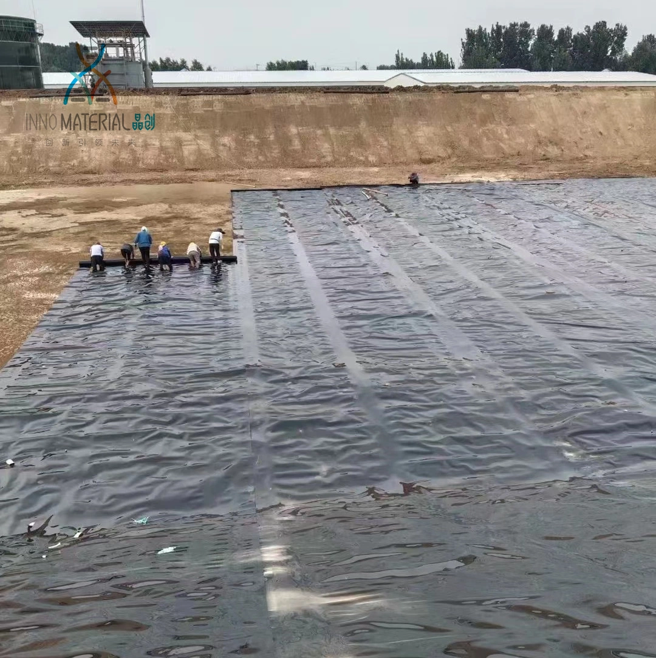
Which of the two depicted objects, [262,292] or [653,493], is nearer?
[653,493]

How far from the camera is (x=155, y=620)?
272 inches

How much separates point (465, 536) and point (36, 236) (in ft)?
75.7

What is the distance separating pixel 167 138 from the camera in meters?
44.8

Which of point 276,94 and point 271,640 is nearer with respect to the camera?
point 271,640

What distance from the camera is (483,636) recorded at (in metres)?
6.31

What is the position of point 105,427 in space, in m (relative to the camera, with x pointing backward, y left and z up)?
(-11.88, 3.80, -1.67)

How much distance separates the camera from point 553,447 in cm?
1101

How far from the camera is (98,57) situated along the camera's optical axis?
51281mm

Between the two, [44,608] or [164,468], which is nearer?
[44,608]

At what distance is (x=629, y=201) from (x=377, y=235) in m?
12.8

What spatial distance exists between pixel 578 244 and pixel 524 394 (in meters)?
12.9

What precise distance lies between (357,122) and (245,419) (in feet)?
128

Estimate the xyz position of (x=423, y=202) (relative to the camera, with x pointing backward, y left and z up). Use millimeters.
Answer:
(-32438, -4457, 5900)

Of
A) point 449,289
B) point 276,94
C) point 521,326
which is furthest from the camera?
point 276,94

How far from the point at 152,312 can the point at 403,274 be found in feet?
24.7

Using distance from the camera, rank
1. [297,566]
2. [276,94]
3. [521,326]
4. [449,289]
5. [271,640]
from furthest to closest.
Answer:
[276,94], [449,289], [521,326], [297,566], [271,640]

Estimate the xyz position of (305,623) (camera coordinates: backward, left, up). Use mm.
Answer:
(-6688, 213, -2832)

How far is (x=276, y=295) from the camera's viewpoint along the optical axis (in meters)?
19.0

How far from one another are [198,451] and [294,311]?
7.19m

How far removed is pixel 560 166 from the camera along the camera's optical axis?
43.5 m

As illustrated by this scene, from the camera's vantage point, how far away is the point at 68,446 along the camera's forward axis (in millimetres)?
11289

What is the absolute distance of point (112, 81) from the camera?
5150 cm
